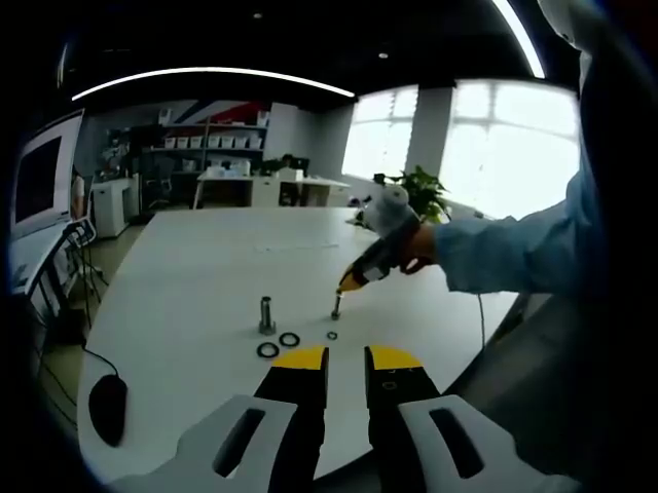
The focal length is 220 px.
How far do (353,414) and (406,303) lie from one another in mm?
322

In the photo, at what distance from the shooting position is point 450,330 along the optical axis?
42.2cm

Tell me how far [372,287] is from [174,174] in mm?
5522

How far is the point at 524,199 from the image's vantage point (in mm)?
1624

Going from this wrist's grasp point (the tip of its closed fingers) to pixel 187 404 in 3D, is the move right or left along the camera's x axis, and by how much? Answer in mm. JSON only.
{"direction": "left", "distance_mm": 197}

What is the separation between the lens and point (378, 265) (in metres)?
0.337

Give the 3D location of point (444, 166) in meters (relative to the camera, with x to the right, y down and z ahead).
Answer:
(1.299, -1.081, 2.452)

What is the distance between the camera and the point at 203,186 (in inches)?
159.35

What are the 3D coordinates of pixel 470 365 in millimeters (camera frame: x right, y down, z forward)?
(244, 220, 327)

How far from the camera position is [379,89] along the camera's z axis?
3316 mm

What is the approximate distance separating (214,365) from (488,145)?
2.829 m

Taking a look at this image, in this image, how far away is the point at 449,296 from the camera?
0.571 m

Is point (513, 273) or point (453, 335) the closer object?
point (513, 273)

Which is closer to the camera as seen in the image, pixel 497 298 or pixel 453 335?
pixel 453 335

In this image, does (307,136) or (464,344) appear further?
(307,136)

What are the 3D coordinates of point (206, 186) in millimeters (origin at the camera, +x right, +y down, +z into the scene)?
(-3109, -1461, 4088)

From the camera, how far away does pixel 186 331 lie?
0.284 m

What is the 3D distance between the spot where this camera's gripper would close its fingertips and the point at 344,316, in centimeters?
31.1

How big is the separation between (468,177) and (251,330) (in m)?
2.675

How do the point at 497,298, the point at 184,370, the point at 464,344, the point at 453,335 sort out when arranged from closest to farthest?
the point at 184,370
the point at 464,344
the point at 453,335
the point at 497,298

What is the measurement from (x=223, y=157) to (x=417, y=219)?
5.525 metres

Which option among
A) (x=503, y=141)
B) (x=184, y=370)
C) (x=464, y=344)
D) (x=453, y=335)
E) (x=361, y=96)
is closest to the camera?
(x=184, y=370)

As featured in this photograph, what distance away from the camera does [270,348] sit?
12.18 inches

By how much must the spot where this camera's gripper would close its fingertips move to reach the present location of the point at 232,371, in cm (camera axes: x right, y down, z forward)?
(-15.6, 12.2, 12.5)

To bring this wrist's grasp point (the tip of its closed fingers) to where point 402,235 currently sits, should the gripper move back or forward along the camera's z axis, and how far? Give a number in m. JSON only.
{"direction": "forward", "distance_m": 0.191}

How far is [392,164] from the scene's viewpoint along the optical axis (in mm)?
3345

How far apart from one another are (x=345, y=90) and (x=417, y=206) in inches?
165.86
